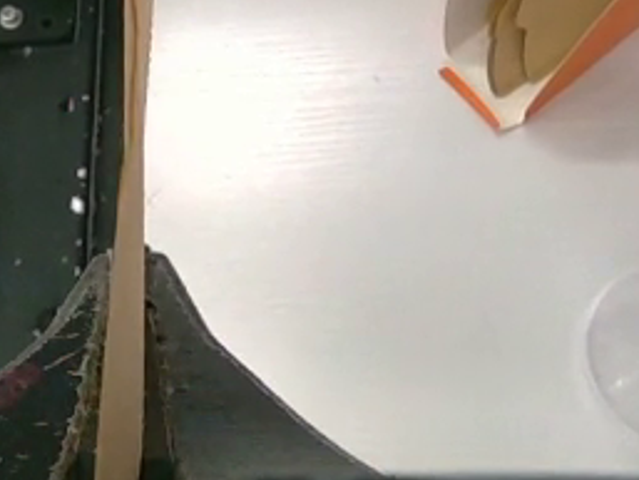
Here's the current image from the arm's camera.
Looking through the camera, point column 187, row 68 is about 52.9 cm away.
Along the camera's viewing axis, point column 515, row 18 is 48.1 cm out.
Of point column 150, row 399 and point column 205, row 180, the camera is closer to point column 150, row 399.
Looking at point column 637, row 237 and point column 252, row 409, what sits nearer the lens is point column 252, row 409.
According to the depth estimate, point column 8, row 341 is 48.2 cm from the camera.
